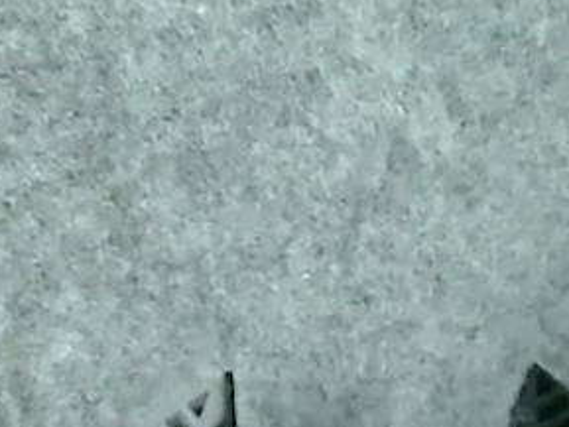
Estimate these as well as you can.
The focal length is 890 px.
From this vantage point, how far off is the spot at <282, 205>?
about 15.0cm
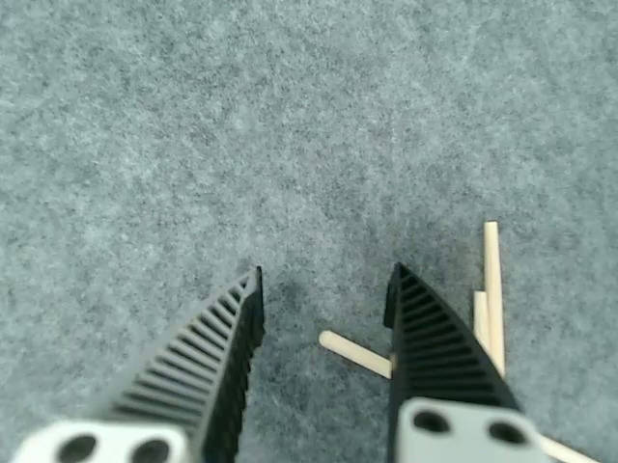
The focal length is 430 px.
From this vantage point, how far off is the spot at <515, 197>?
about 17.4cm
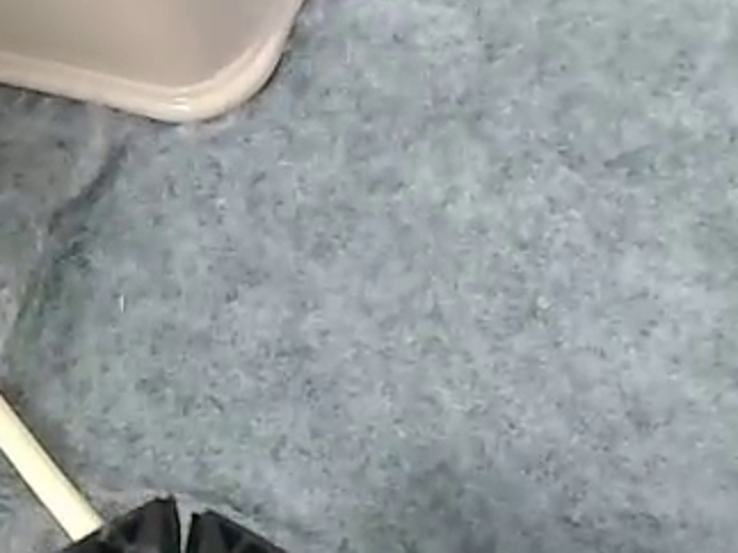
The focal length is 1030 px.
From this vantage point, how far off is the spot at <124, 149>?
about 20.6cm
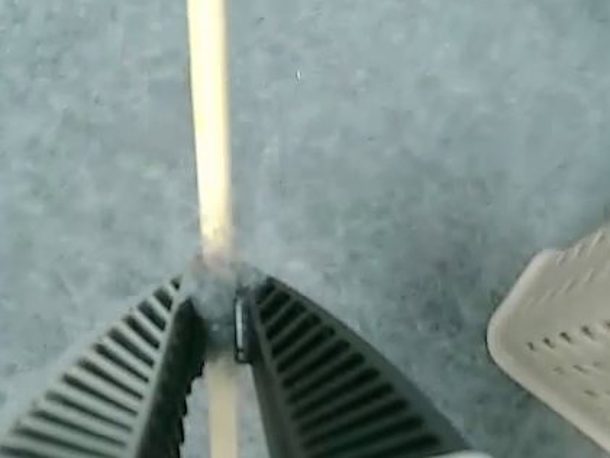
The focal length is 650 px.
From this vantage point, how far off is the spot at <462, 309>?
about 32.1cm
